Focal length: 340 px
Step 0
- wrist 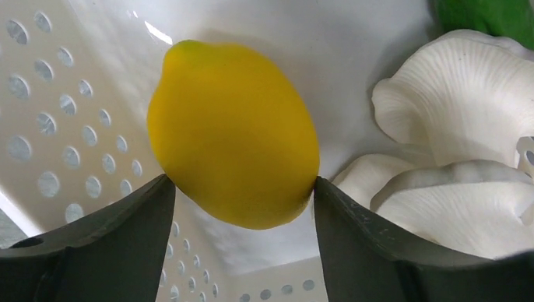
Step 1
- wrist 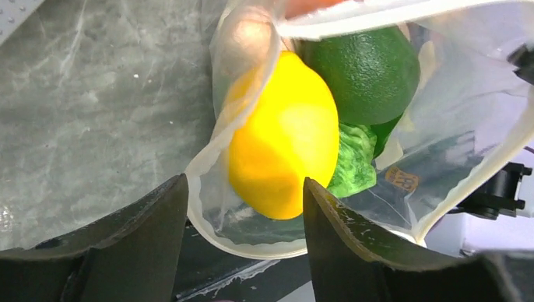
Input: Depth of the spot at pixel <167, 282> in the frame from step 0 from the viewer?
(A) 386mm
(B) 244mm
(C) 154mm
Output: (C)
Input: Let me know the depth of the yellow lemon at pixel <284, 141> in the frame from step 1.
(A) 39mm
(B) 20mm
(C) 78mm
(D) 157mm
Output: (D)
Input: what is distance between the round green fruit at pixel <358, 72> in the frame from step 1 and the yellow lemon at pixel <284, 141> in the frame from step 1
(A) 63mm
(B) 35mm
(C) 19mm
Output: (A)
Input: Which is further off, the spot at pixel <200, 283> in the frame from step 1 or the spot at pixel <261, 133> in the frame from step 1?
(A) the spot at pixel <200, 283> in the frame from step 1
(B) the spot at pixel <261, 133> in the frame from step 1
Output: (A)
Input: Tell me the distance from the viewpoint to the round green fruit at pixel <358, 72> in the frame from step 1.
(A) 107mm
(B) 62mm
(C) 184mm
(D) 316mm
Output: (C)
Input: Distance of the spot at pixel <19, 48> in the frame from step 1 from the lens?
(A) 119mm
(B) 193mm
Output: (B)
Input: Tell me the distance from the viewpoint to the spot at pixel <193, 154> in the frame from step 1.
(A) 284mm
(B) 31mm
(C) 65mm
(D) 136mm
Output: (A)
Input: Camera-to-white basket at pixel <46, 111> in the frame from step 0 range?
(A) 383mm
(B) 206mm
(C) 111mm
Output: (C)
